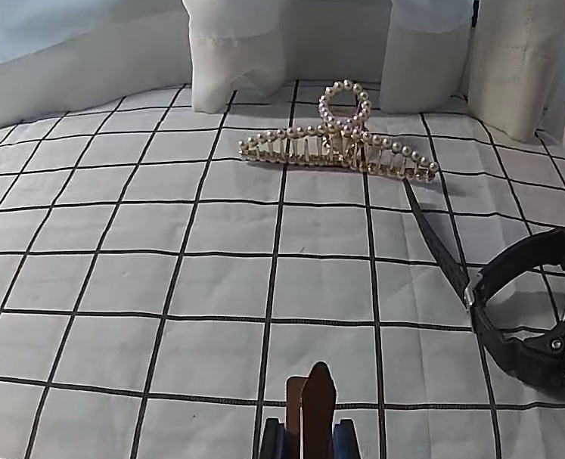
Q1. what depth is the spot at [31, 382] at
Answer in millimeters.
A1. 175 mm

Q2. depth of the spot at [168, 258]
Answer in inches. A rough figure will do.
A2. 9 in

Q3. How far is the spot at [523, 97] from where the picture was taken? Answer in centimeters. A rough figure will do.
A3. 29 cm

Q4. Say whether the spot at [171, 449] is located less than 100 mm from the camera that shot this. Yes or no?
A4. no

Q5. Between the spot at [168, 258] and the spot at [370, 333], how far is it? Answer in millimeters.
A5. 105 mm

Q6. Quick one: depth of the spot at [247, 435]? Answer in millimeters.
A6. 159 mm

